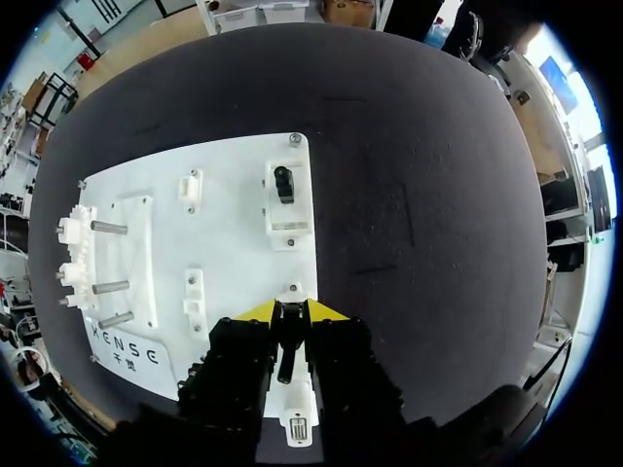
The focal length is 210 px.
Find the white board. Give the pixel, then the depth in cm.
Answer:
[235,224], 14.8 cm

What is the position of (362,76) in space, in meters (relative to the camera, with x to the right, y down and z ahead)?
(0.069, -0.168, 0.176)

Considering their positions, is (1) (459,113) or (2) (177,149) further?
(1) (459,113)

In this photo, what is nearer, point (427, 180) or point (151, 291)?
point (151, 291)

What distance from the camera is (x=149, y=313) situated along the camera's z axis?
13.3cm

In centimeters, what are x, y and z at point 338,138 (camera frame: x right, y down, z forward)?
(3.3, -7.7, 16.6)

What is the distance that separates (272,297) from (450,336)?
0.184 metres

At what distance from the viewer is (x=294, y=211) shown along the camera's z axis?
0.129 meters

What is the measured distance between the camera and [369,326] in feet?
0.488

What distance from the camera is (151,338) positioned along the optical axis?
135 millimetres

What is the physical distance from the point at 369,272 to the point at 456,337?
0.445ft

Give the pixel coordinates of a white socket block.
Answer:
[297, 417]

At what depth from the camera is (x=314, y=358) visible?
0.064 meters

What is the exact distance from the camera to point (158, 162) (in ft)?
0.504

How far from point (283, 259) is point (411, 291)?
111 mm

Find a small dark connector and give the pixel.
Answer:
[287,344]

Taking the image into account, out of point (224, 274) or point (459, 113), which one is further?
point (459, 113)

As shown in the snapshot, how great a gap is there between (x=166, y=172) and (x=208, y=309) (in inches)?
4.87

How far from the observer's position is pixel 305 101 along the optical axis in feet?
0.557

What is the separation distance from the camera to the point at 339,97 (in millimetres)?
171

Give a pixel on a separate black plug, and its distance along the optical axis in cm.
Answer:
[283,184], 10.2 cm
